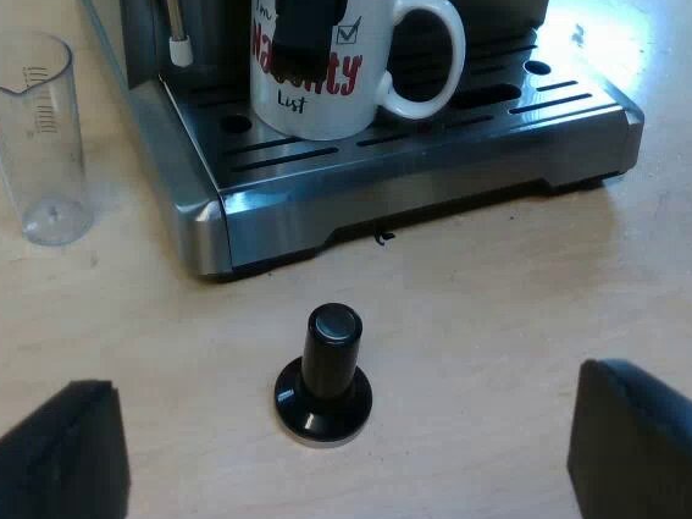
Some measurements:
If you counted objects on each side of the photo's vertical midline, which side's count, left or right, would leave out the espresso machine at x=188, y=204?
right
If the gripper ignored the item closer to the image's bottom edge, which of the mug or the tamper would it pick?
the mug
